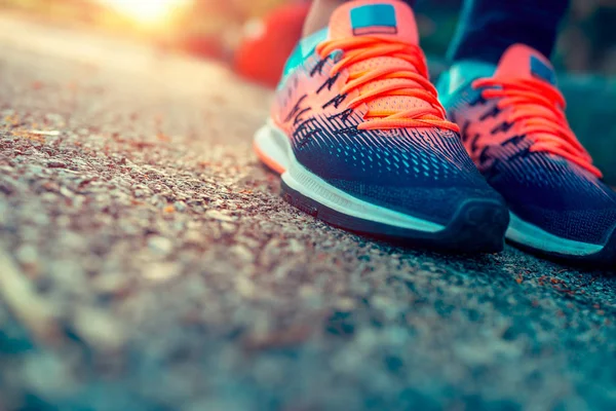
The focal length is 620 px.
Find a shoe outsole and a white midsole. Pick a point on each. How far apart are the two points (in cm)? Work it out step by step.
Shoe outsole: at (448, 237), depth ~ 40.5 cm
White midsole: at (326, 191), depth ~ 46.1 cm
Offset across the image ~ 8.4 cm
Depth offset = 46.1 - 40.5 = 5.6 cm
Total distance = sqrt(offset across the image**2 + depth offset**2) = sqrt(8.4**2 + 5.6**2) = 10.1 cm
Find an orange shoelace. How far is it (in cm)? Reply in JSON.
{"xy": [393, 88], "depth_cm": 47.5}
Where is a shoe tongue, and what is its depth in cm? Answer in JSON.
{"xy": [525, 65], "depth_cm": 56.9}
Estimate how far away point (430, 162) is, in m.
0.429
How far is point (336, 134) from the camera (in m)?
0.469
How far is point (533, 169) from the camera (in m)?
0.503
